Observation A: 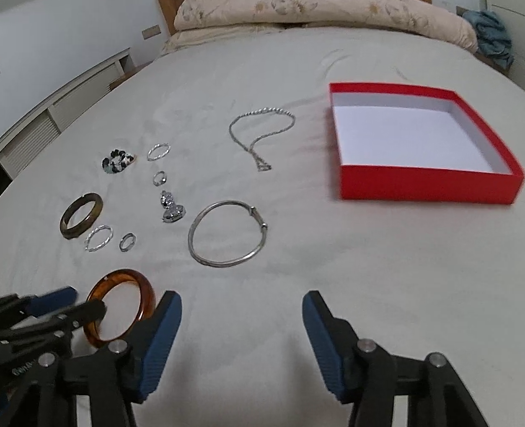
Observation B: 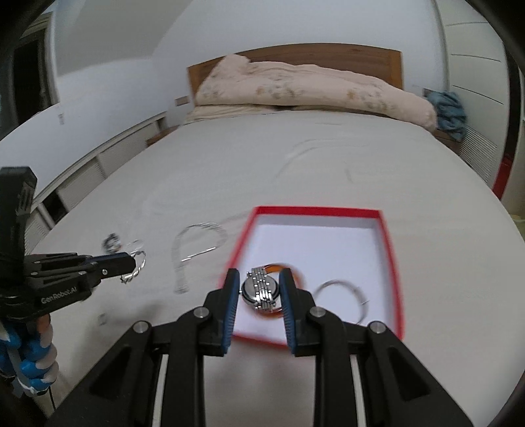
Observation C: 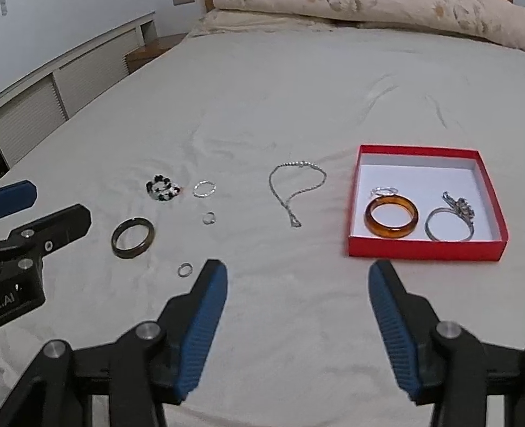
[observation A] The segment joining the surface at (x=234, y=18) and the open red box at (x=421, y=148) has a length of 1.289 metres.
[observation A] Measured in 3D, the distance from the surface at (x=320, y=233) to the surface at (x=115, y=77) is 2.111 metres.
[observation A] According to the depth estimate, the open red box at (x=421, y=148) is 0.252 metres from the camera.
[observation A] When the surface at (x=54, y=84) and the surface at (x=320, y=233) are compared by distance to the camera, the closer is the surface at (x=320, y=233).
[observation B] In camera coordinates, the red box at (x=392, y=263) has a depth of 0.205 metres.
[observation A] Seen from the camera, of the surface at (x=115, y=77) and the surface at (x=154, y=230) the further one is the surface at (x=115, y=77).
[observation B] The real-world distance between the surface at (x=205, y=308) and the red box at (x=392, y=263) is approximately 0.226 metres.
